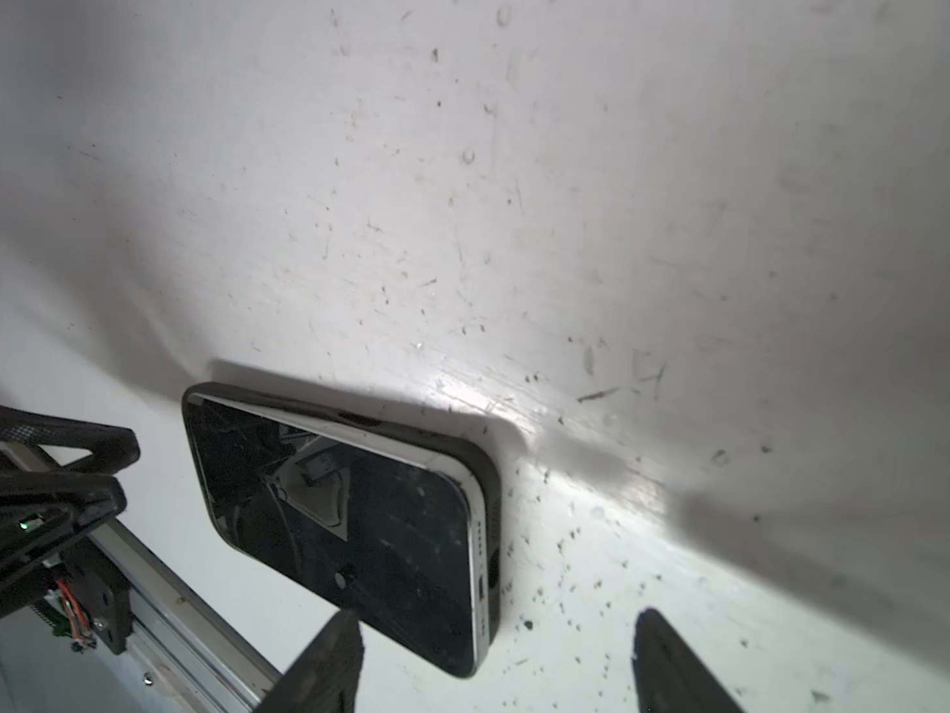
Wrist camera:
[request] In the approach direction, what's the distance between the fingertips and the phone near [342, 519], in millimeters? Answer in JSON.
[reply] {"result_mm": 53}
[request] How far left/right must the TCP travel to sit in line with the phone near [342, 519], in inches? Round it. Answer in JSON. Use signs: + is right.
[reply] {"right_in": -2}
